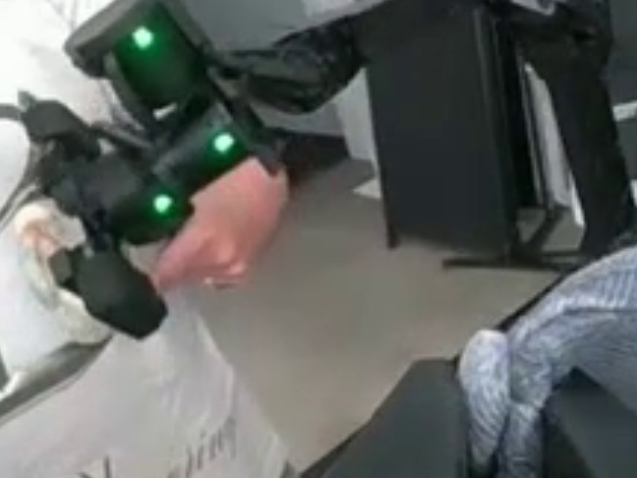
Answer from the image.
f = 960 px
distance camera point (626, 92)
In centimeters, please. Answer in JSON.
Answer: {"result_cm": 211.5}
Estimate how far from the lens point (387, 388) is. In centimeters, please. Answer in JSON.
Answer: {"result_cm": 281.7}
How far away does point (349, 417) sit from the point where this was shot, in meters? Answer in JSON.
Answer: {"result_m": 2.737}
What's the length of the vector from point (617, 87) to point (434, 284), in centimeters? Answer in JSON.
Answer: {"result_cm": 132.1}
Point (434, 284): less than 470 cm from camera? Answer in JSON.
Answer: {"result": true}
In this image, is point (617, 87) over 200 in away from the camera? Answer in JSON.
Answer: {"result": false}
